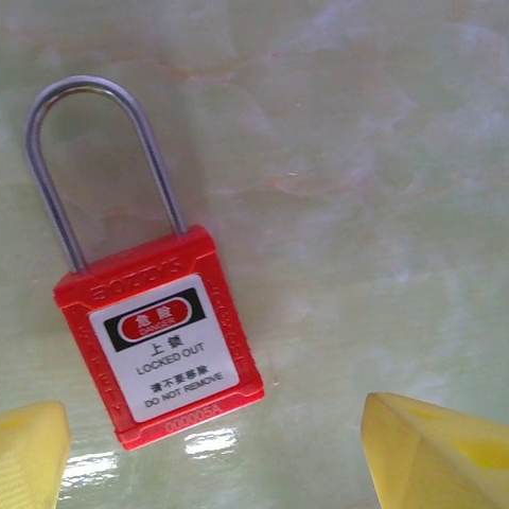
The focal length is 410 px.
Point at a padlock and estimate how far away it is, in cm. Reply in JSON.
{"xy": [148, 312], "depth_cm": 9.6}
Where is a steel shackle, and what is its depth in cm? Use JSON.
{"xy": [64, 87], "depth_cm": 10.0}
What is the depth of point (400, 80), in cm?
11.4
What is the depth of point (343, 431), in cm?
13.3
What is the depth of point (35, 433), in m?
0.078
